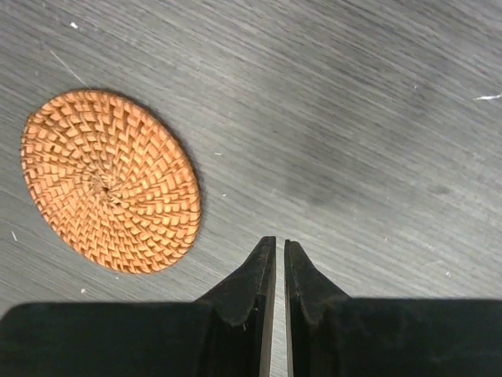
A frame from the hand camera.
narrower than 6cm, the woven coaster at (111, 181)? Yes or no? Answer: No
